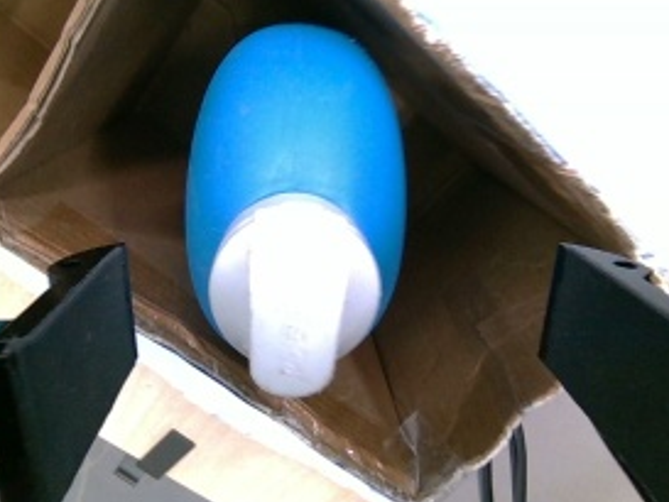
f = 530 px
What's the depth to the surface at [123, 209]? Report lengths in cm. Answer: 17.7cm
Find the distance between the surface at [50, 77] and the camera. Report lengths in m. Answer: 0.113m
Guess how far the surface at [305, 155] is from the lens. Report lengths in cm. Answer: 11.5cm
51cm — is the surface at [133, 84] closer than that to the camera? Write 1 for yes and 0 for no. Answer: 1
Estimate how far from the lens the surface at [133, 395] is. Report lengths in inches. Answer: 13.8in
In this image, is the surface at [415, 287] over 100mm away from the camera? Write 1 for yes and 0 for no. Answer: 1
